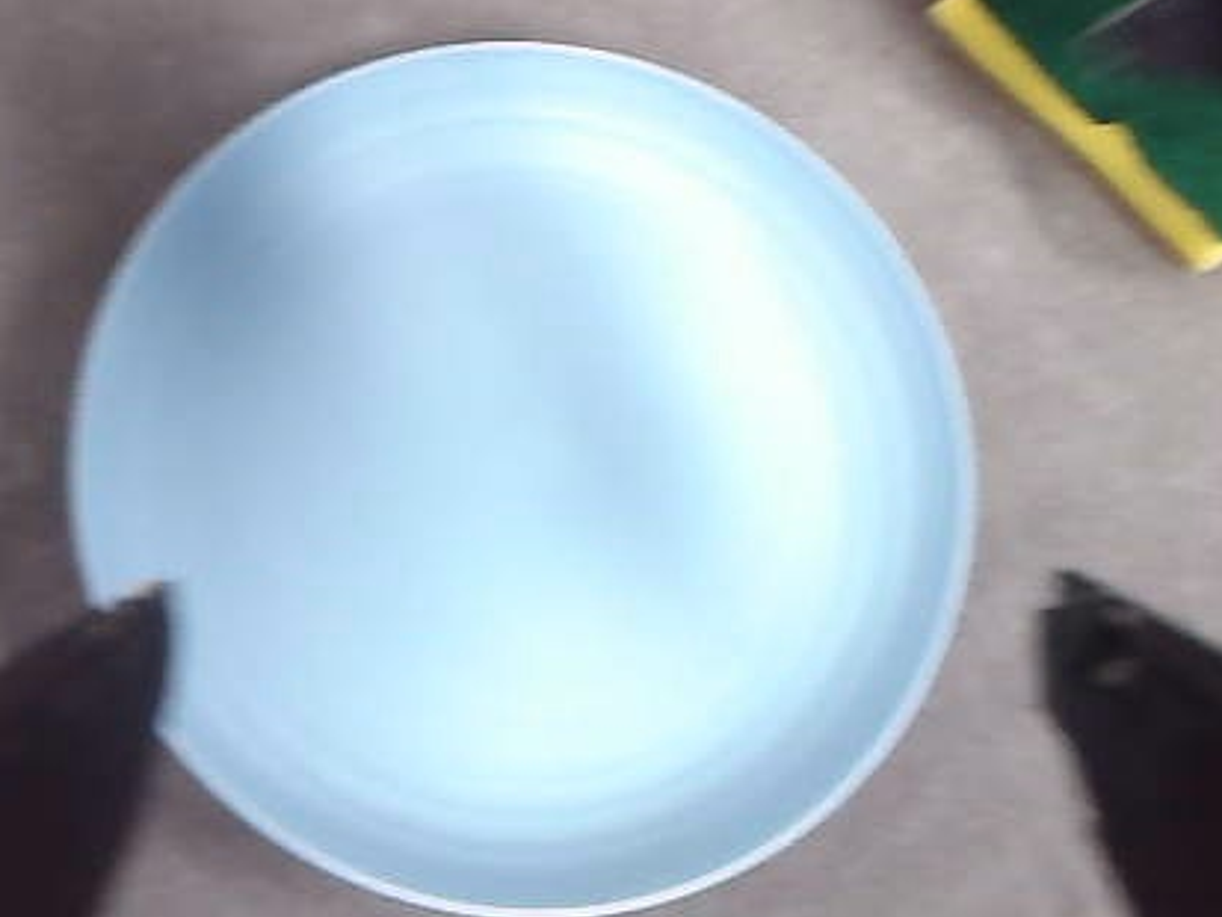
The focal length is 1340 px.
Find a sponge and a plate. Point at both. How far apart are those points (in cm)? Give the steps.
Sponge: at (1211, 158), depth ≈ 34.9 cm
Plate: at (519, 400), depth ≈ 32.8 cm
Offset across the image ≈ 18.8 cm
Depth offset = 34.9 − 32.8 = 2.1 cm
Straight-line distance = √(offset across the image² + depth offset²) = √(18.8² + 2.1²) = 18.9 cm
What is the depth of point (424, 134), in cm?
33.7
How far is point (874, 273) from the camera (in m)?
0.343
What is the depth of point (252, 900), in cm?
29.0
